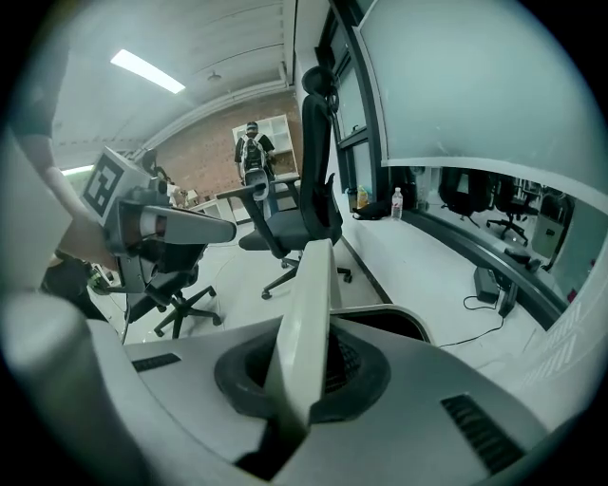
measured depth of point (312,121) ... 40.8 centimeters
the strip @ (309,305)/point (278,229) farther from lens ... Point (278,229)
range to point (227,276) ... 139.4 centimeters
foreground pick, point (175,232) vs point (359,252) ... Point (175,232)
